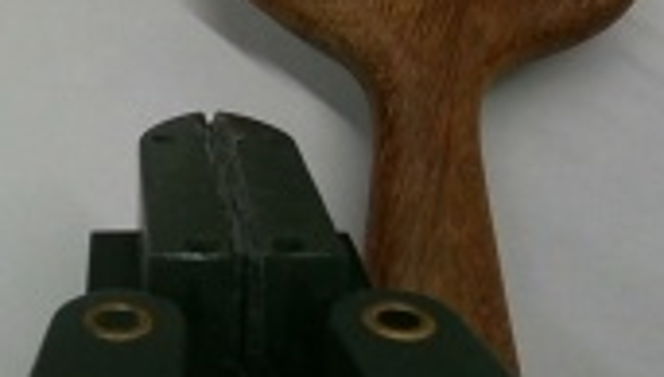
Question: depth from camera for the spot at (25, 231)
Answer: 13.5 cm

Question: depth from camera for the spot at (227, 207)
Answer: 8.7 cm

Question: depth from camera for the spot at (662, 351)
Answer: 15.0 cm

